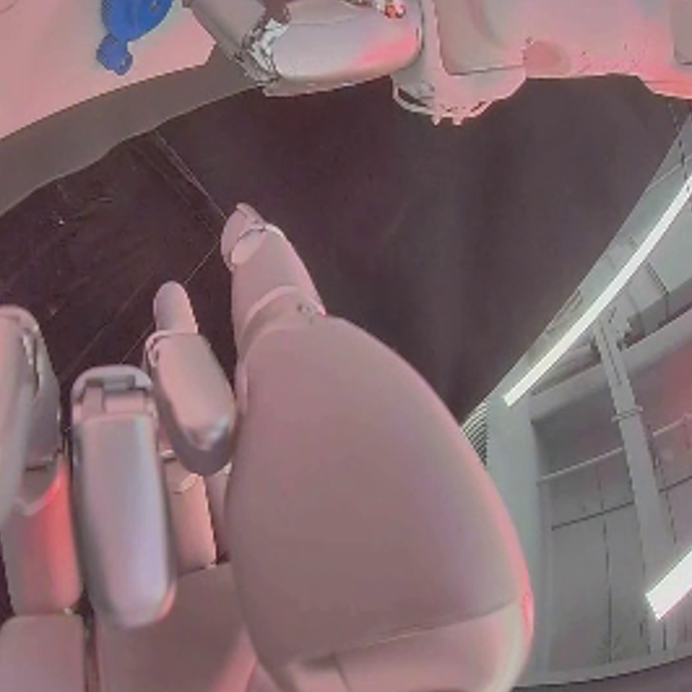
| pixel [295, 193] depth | 85.9 cm |
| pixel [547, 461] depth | 264.2 cm |
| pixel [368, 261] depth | 94.5 cm |
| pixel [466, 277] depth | 95.4 cm |
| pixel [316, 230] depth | 90.5 cm |
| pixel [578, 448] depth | 243.3 cm |
